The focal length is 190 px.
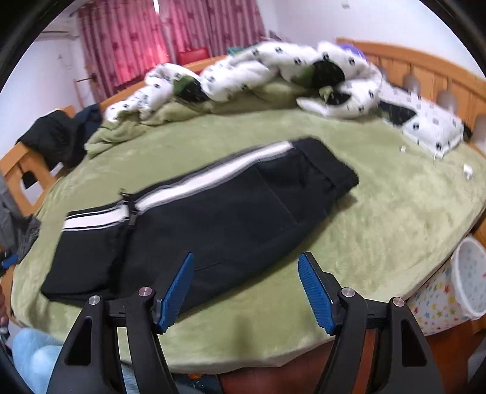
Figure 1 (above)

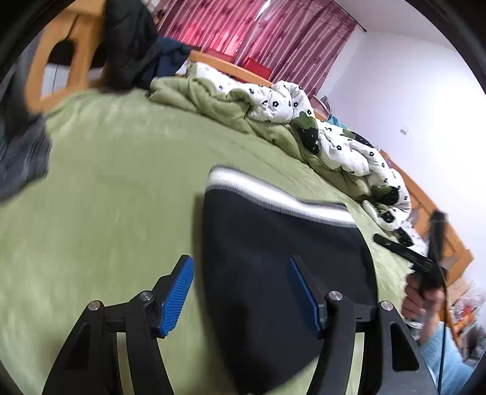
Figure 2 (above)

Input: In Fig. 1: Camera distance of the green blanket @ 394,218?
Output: 0.237 m.
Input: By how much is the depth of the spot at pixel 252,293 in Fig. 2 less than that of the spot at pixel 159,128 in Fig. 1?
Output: 0.575 m.
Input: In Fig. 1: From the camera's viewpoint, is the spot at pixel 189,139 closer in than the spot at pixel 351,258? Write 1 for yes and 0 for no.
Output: 0
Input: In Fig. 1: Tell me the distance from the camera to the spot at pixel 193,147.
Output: 0.523 m.
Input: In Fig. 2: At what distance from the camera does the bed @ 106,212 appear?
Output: 0.196 m.
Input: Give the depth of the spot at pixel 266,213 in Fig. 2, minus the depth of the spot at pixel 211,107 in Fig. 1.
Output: -0.432 m.
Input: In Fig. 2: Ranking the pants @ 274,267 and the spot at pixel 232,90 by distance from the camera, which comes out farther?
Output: The spot at pixel 232,90.
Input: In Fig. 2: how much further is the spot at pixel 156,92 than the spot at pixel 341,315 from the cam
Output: 0.534 m.
